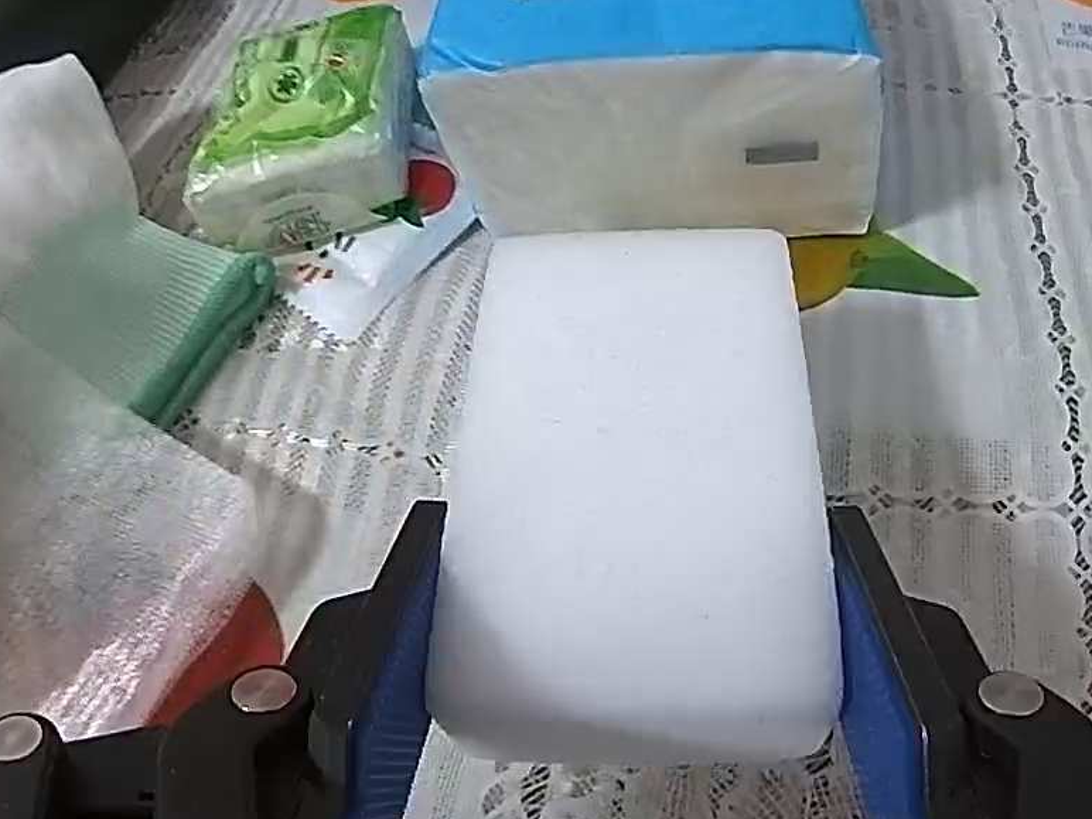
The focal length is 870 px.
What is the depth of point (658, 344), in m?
0.127
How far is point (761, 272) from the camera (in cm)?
13.6
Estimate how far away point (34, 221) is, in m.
0.185
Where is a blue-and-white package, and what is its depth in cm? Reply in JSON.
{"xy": [647, 45], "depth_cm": 15.5}
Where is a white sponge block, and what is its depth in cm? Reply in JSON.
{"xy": [638, 601], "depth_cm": 10.1}
